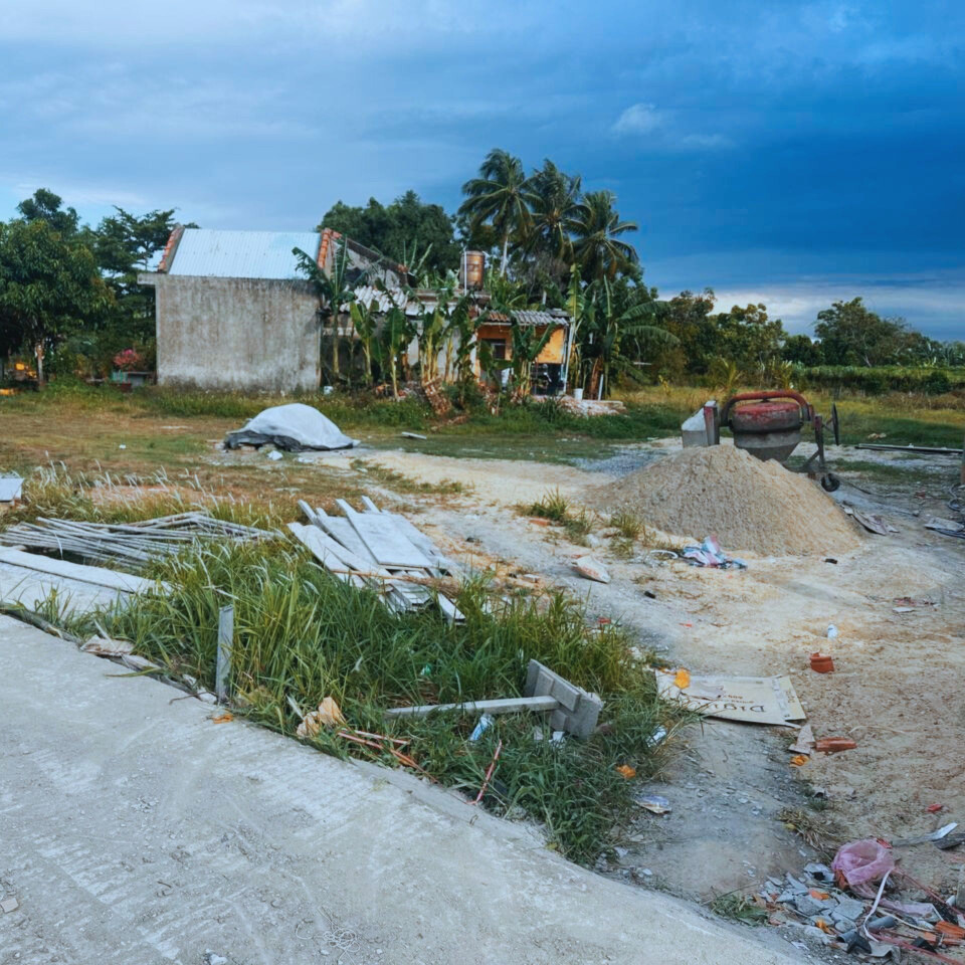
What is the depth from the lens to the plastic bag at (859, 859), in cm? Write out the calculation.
Edge pixels: (831, 865), (894, 865)
Physical span parallel to the image plane ≈ 23.7 cm
Apparent span = 894 − 831 = 63 px
Focal length ≈ 880 px
Depth = focal length × physical span / apparent span = 880 × 23.7 / 63 = 331.0 cm
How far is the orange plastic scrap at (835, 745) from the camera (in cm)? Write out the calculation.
Edge pixels: (813, 745), (856, 744)
Physical span parallel to the image plane ≈ 21.2 cm
Apparent span = √((856 − 813)² + (745 − 744)²) = 43 px
Depth = focal length × physical span / apparent span = 880 × 21.2 / 43 = 433.9 cm
